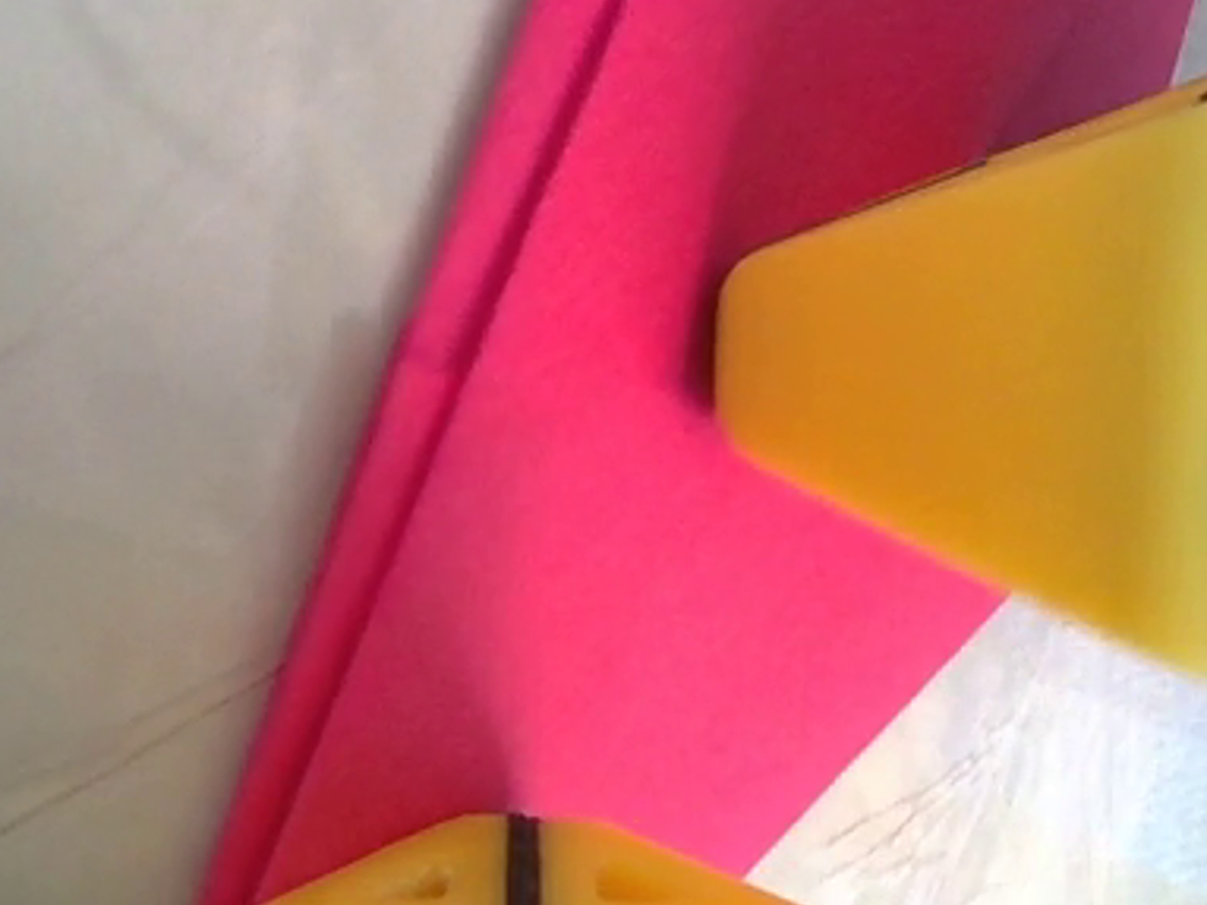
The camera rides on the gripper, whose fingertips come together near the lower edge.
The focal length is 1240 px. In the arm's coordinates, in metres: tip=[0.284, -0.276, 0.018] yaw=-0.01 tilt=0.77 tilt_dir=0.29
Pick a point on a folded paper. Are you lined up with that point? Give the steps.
Folded paper: pixel (786, 137)
Where the gripper would land if lowered vertically: (493, 871)
Offset right in the image ≈ 0.029 m
Offset up in the image ≈ 0.054 m
Image right, in the arm's axes = (cos(yaw), sin(yaw)) = (cos(-0.01), sin(-0.01)) = (1.000, -0.010)
Image up, in the arm's axes = (-sin(yaw), cos(yaw)) = (0.010, 1.000)
Move = offset right × image right + offset up × image up = 0.029 × (1.000, -0.010) + 0.054 × (0.010, 1.000) = (0.030, 0.054) m
New position = tip + move = (0.284, -0.276) + (0.030, 0.054) = (0.314, -0.222) m
Length of the move = √(0.030² + 0.054²) = 0.062 m
Lined up (within 0.02 m)? 0.062 ≥ 0.02, so no
